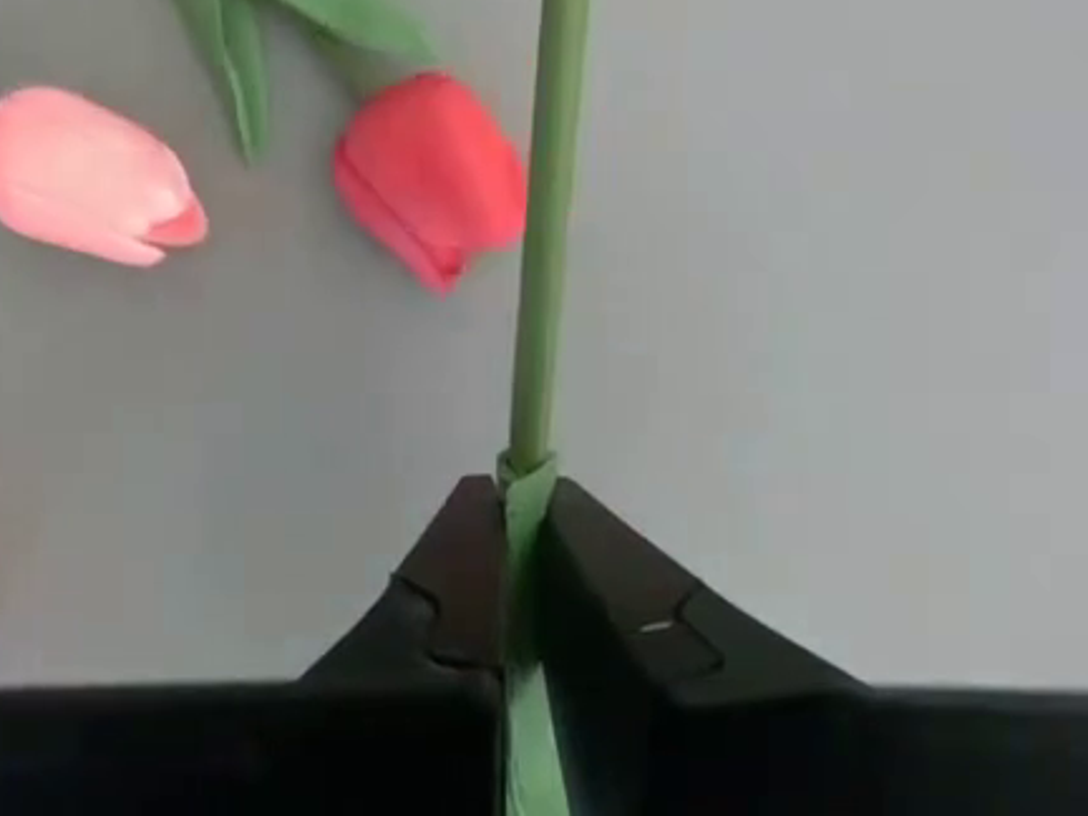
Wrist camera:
If this photo were flipped top to bottom, would the red tulip located at (426, 157) appear to the left or right of the pink tulip located at (79, 182)?
a. right
b. left
a
If the red tulip located at (426, 157) were slid straight toward the pink tulip located at (79, 182), would it move right or left across the image?
a. left
b. right
a
